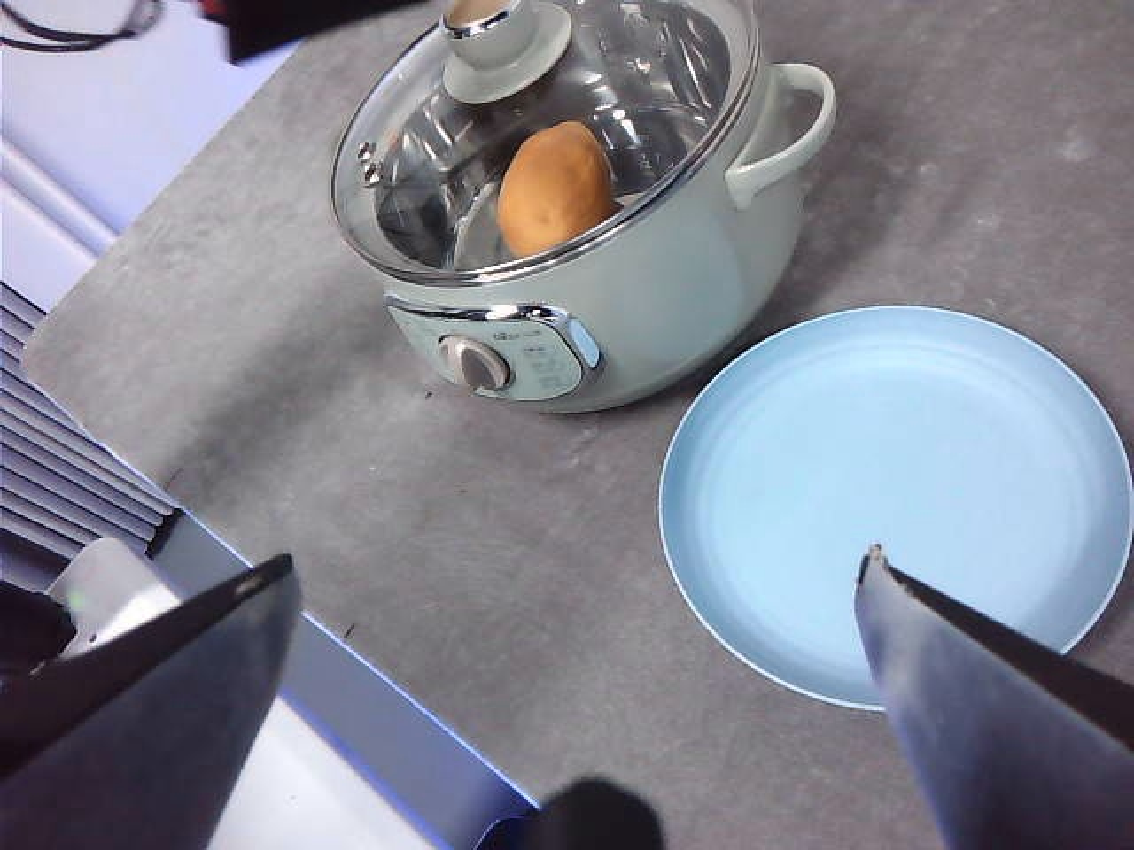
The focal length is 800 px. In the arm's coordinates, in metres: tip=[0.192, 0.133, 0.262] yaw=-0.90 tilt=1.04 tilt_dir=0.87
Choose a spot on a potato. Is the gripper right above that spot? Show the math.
Potato: pixel (550, 185)
Going straight down, the gripper lands at: (775, 834)
Offset right in the picture ≈ -0.063 m
Offset up in the picture ≈ 0.302 m
Picture right, in the arm's axes = (cos(yaw), sin(yaw)) = (cos(-0.90), sin(-0.90)) = (0.622, -0.783)
Picture up, in the arm's axes = (-sin(yaw), cos(yaw)) = (0.783, 0.622)
Move = offset right × picture right + offset up × picture up = -0.063 × (0.622, -0.783) + 0.302 × (0.783, 0.622) = (0.197, 0.237) m
Target = tip + move = (0.192, 0.133) + (0.197, 0.237) = (0.389, 0.370) m
Length of the move = √(0.197² + 0.237²) = 0.308 m
Lined up (within 0.02 m)? 0.308 ≥ 0.02, so no
